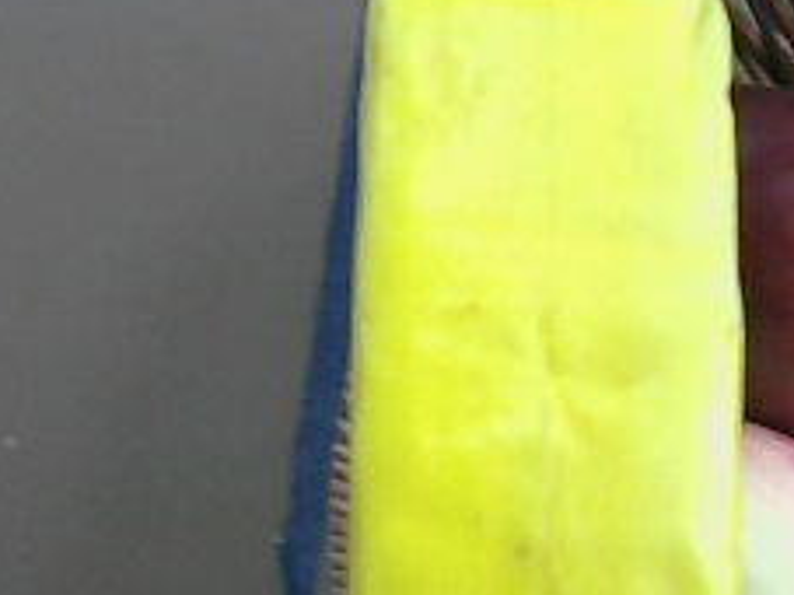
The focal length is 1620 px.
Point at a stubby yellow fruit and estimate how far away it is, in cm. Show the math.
Location: (540, 561)
Edges: (362, 246), (732, 246)
Apparent size = 732 - 362 = 370 px
Actual size: about 2.9 cm
Depth = focal length * actual size / apparent size = 1620 * 2.9 / 370 = 12.7 cm
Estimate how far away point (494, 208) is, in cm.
12.8
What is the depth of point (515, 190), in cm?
12.8
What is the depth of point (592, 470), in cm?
12.2
